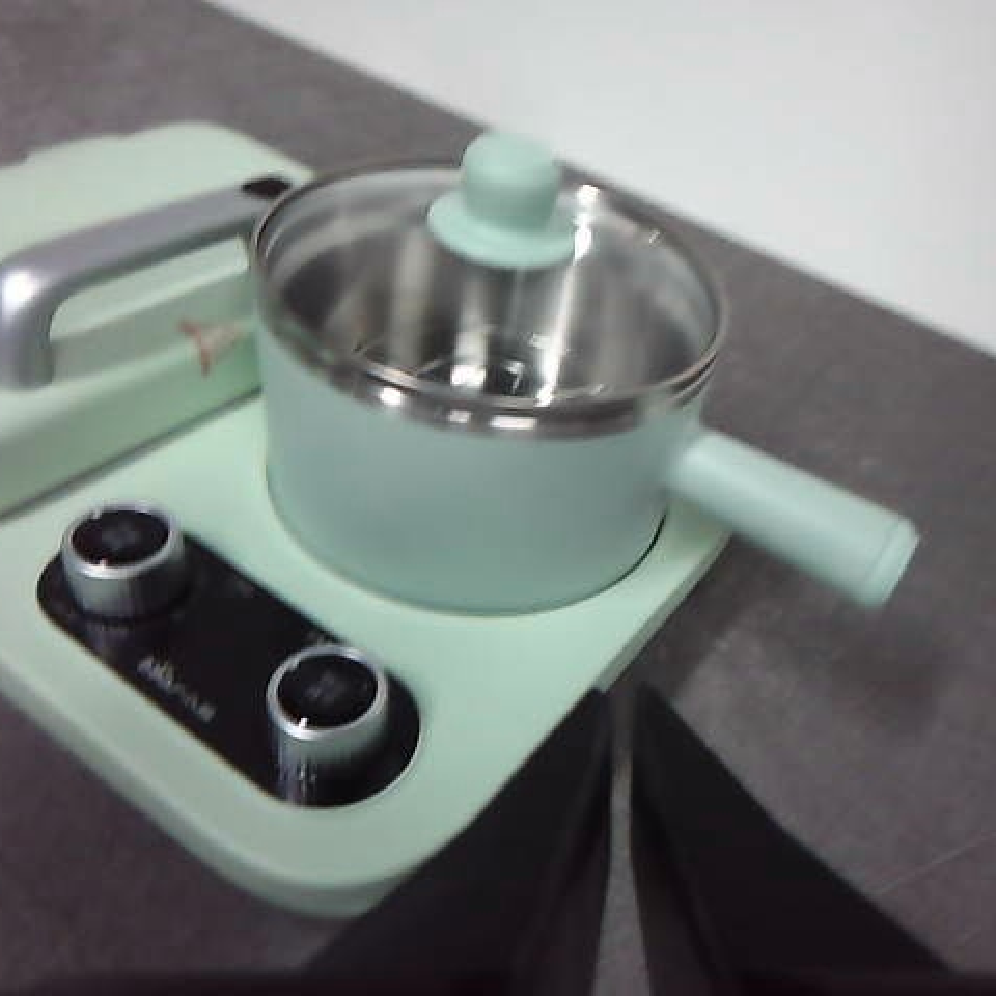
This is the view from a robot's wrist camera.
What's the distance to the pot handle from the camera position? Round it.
30 centimeters
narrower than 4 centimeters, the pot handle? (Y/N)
Y
